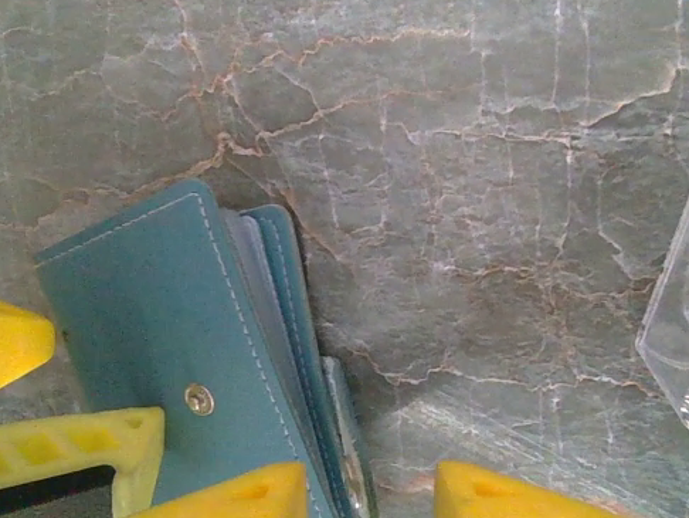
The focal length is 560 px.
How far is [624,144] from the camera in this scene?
0.11 m

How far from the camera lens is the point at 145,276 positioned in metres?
0.14

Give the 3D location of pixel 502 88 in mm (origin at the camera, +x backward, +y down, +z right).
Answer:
(-118, -36, 34)

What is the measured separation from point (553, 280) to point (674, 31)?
5.3 cm

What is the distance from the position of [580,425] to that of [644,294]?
0.03 meters

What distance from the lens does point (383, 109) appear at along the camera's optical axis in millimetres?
130

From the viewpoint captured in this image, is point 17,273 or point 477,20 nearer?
point 477,20

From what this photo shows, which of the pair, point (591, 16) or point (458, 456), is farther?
point (458, 456)

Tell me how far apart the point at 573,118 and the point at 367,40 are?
0.05 meters

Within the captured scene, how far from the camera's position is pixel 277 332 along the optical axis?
13.7 centimetres

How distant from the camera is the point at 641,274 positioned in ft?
0.37

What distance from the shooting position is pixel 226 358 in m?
0.14

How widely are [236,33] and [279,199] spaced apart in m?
0.04

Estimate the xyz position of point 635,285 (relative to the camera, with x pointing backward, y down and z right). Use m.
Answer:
(-0.113, 0.006, 0.061)

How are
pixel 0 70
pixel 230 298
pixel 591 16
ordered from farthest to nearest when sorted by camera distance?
pixel 0 70, pixel 230 298, pixel 591 16

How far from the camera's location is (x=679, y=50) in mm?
103

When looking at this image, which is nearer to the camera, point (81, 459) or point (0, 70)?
point (81, 459)

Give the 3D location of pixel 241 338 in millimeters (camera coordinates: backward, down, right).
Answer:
(-132, 19, -24)

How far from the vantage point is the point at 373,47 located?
0.13 meters

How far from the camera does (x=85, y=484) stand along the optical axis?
0.12m

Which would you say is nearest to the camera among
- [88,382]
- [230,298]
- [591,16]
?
[591,16]

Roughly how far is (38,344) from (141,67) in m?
0.09

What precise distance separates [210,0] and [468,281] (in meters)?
0.10
